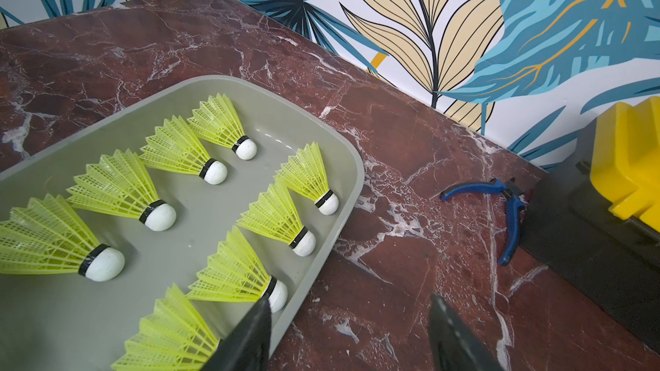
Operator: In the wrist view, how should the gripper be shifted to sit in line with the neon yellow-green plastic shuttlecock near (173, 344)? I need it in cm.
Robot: left: 12.6 and down: 9.7
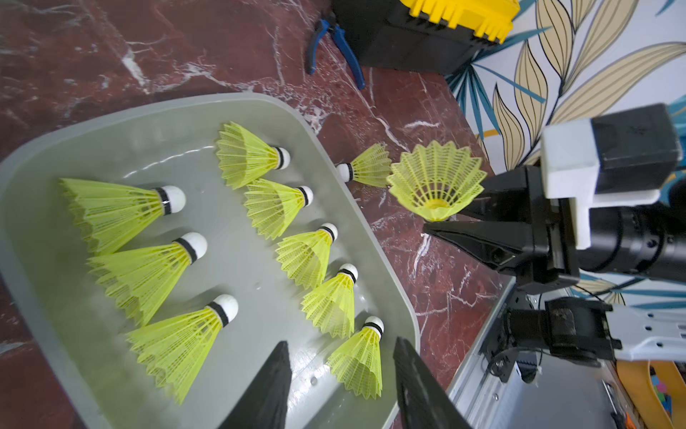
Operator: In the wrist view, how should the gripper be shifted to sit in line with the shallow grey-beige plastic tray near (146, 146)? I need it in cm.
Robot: left: 18.7 and up: 3.8
